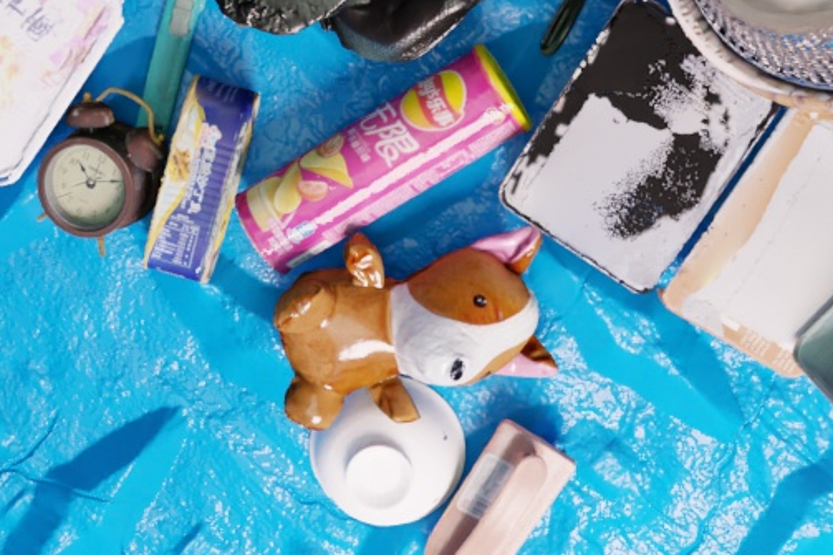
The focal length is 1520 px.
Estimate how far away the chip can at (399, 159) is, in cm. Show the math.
Edges: (248, 237), (508, 82)
Physical size across the line of sight ≈ 21.6 cm
Apparent size = √((508 − 248)² + (237 − 82)²) = 303 px
Distance from the camera = focal length × physical size ÷ apparent size = 1520 × 21.6 ÷ 303 = 108.4 cm
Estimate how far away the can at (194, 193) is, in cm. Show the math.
Edges: (226, 83), (177, 276)
Physical size across the line of sight ≈ 14.4 cm
Apparent size = √((226 − 177)² + (276 − 83)²) = 199 px
Distance from the camera = focal length × physical size ÷ apparent size = 1520 × 14.4 ÷ 199 = 110.0 cm
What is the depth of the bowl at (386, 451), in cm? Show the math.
Edges: (308, 452), (465, 452)
Physical size across the line of sight ≈ 11.6 cm
Apparent size = 465 − 308 = 157 px
Distance from the camera = focal length × physical size ÷ apparent size = 1520 × 11.6 ÷ 157 = 112.3 cm
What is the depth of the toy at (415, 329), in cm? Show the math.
Edges: (273, 320), (538, 320)
Physical size across the line of sight ≈ 18.8 cm
Apparent size = 538 − 273 = 265 px
Distance from the camera = focal length × physical size ÷ apparent size = 1520 × 18.8 ÷ 265 = 107.8 cm
